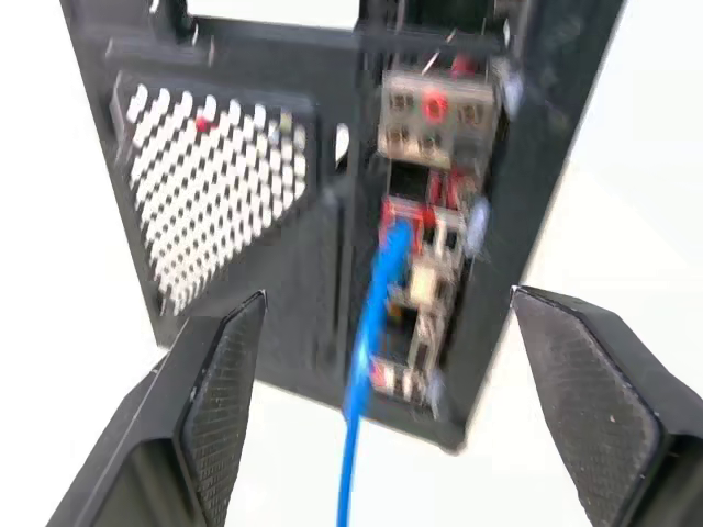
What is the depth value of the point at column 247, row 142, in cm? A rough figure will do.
15 cm from the camera.

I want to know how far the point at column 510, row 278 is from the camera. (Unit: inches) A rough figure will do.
It's roughly 6 in from the lens.

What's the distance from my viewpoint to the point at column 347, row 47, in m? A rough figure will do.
It's 0.12 m away.

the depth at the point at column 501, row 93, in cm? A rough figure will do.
The depth is 12 cm.

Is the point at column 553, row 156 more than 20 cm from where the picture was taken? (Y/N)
N.

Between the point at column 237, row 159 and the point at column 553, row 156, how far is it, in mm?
roughly 104 mm

